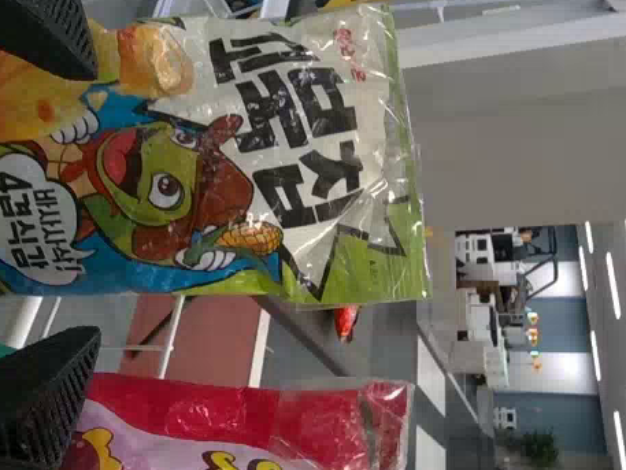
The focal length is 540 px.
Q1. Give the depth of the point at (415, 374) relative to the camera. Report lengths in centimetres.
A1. 575.1 centimetres

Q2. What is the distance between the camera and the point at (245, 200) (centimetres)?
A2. 21.7 centimetres

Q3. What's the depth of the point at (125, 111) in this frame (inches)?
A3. 8.6 inches

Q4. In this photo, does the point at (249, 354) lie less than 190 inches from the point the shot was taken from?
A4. Yep

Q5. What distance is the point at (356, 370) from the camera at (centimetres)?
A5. 138.9 centimetres

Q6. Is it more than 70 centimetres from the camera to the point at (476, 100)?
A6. Yep

